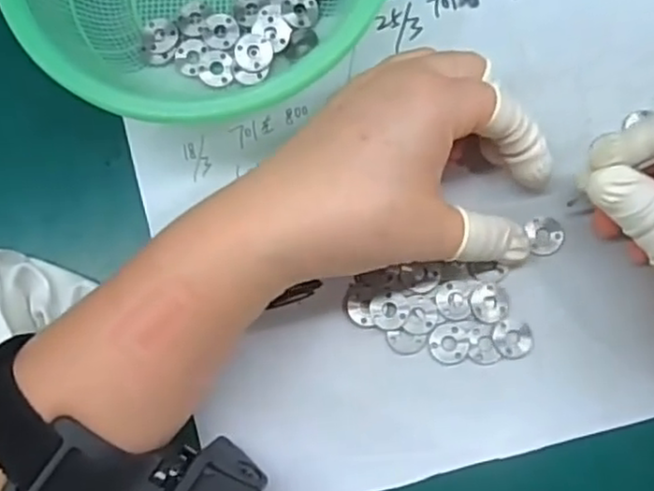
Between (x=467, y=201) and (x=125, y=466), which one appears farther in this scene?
(x=467, y=201)

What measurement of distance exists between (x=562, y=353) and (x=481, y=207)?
0.238 feet

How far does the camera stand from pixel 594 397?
0.913ft

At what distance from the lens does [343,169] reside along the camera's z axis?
23.2 centimetres

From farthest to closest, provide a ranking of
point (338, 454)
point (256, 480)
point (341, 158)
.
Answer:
point (338, 454)
point (256, 480)
point (341, 158)

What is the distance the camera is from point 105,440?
23.1 cm

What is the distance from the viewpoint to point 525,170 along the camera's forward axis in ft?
0.921

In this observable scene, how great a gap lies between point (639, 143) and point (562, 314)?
8.1cm

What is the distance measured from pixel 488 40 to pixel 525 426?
169mm

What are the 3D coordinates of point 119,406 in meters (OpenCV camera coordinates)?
(-0.069, 0.054, 0.230)

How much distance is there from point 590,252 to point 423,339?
8.0cm

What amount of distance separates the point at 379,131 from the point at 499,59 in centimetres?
10.2

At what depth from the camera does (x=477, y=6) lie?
0.311 metres

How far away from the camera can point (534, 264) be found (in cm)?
29.4

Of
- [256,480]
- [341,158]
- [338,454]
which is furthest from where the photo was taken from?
[338,454]

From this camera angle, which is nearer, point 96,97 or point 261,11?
point 96,97

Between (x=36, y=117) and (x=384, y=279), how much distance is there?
180mm

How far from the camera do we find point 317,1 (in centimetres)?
31.5

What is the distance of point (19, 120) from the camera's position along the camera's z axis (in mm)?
329

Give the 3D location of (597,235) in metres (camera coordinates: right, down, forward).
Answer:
(0.115, -0.004, 0.289)

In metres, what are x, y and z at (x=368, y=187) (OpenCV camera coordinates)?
(0.014, -0.020, 0.232)

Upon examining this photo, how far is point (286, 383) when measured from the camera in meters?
0.290

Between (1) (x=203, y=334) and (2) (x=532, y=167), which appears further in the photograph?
(2) (x=532, y=167)
